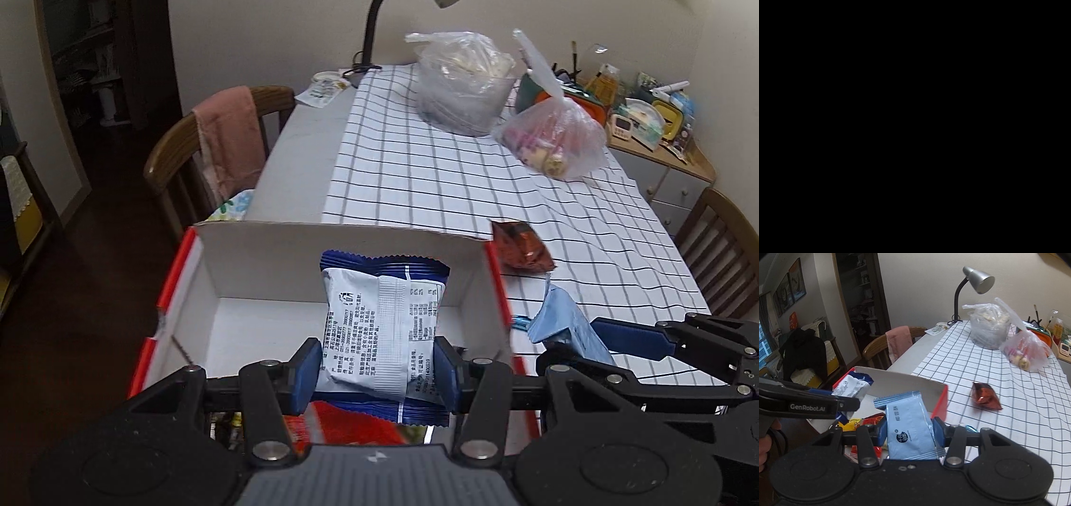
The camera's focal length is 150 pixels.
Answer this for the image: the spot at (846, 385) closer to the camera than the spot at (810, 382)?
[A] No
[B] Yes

B

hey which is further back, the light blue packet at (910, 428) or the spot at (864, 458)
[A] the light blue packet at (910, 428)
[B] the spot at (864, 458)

A

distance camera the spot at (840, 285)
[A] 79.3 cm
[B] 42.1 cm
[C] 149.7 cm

C

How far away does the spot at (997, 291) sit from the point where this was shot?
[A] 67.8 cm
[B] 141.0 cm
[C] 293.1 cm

A

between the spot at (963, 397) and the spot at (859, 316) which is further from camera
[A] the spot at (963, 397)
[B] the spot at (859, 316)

B

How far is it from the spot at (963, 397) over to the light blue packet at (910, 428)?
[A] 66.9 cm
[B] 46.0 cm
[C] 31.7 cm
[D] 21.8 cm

C

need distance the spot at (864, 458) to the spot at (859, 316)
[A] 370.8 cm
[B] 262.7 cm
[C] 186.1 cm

A

